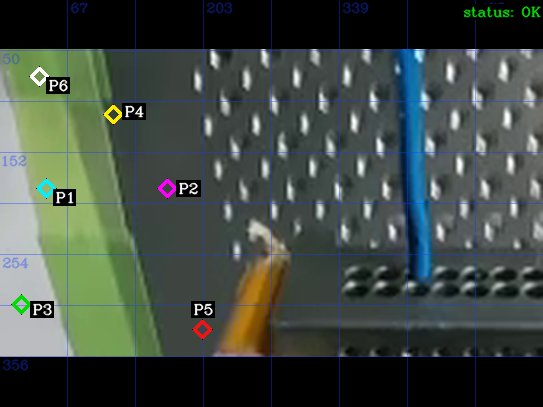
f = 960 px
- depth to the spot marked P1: 17.1 inches.
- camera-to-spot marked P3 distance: 18.8 inches.
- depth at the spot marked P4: 16.0 inches.
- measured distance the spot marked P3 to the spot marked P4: 4.7 inches.
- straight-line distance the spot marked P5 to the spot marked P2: 2.9 inches.
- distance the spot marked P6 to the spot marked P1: 2.1 inches.
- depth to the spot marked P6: 16.0 inches.
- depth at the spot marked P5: 17.8 inches.
